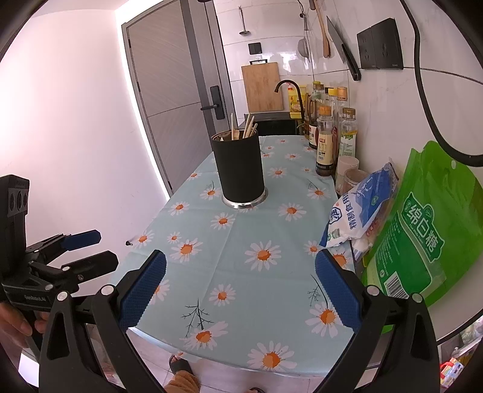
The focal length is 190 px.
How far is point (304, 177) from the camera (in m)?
0.514
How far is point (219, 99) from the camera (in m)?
1.272
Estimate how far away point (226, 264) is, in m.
0.318
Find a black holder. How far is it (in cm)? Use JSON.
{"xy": [238, 158], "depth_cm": 38.2}
